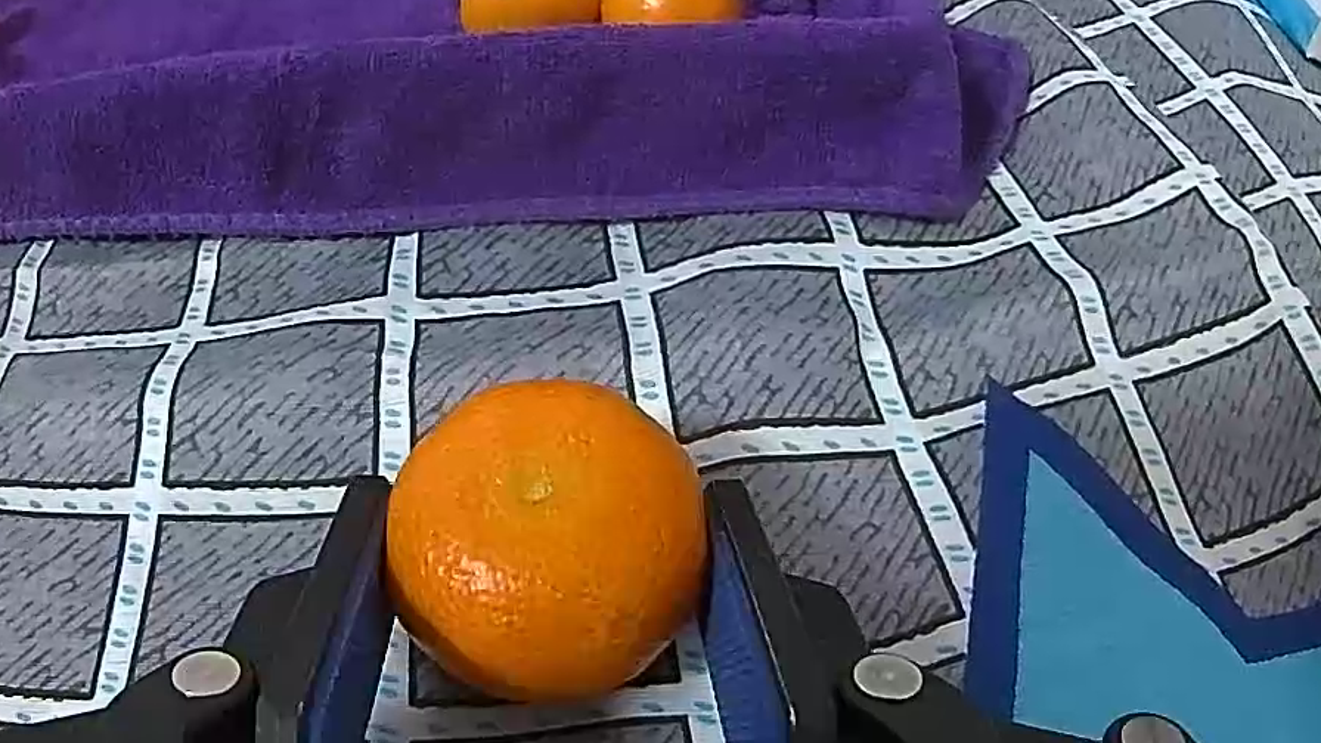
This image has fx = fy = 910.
Estimate the orange at pixel 542,535's real width, not how big it looks in the image. Use inches. 1.5 inches
What's the z-distance of the orange at pixel 542,535 from the camera? Use inches. 3.8 inches
